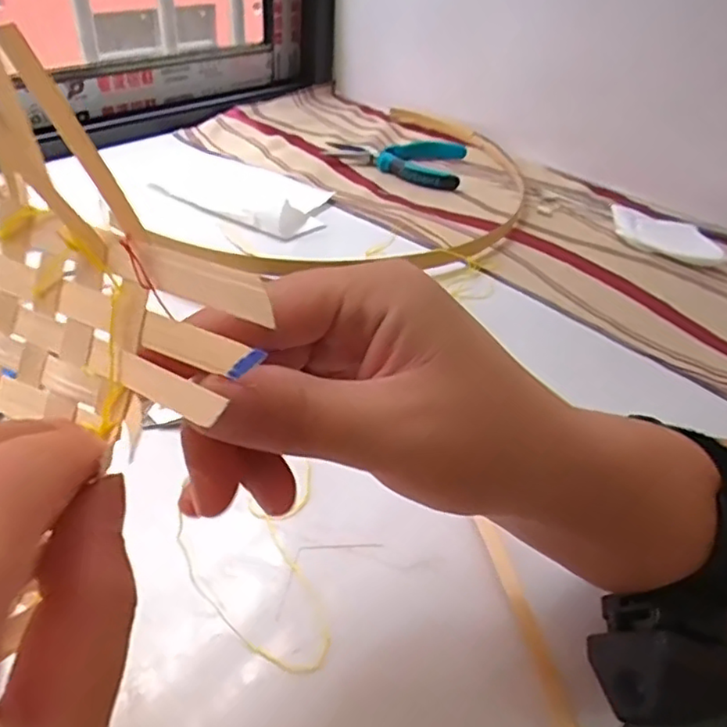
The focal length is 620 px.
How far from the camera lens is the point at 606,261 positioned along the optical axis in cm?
54.3

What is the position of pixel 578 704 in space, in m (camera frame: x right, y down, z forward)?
(0.085, 0.134, 0.246)

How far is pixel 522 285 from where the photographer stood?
49.8 cm

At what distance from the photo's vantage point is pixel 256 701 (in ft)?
0.79

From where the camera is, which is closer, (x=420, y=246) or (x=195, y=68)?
(x=420, y=246)

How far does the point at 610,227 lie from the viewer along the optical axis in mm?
575

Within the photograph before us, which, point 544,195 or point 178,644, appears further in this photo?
point 544,195

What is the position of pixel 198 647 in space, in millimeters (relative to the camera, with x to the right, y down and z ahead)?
(-67, 116, 254)

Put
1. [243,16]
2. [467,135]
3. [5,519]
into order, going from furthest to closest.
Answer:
[243,16], [467,135], [5,519]

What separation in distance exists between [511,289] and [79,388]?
1.281 feet

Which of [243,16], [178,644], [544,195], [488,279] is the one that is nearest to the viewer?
[178,644]

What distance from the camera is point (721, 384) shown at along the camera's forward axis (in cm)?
42.2

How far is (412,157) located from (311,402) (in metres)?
0.56

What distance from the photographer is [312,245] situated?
1.905 feet

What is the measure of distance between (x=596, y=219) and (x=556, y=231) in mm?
50

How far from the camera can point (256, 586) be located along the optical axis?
0.28 metres

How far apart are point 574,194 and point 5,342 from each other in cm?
57.8

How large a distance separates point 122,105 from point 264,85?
0.633ft

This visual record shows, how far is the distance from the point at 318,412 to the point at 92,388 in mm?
58

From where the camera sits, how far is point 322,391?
0.16m

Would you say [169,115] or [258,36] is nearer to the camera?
[169,115]

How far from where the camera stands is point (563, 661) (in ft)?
0.85

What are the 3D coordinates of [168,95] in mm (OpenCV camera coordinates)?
(-224, -308, 719)
